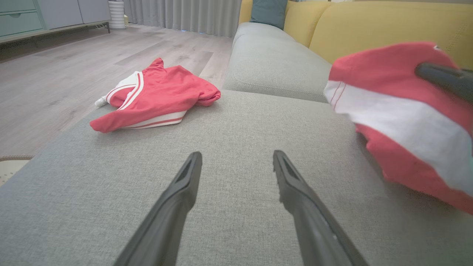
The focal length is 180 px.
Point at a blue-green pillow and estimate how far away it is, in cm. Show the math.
Pixel: (268, 9)
Edges: (251, 10), (284, 14)
Span in the image = √((284 - 251)² + (14 - 10)²) = 33 px
Actual span ≈ 43.9 cm
Distance from the camera = focal length · actual span / span in the image = 180 · 43.9 / 33 = 239.5 cm
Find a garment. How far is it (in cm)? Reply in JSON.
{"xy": [153, 97], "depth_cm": 28.9}
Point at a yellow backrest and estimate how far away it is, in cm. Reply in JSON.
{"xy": [360, 26], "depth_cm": 85.6}
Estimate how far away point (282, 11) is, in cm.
233.3
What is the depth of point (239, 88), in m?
0.625
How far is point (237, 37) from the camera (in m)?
1.537
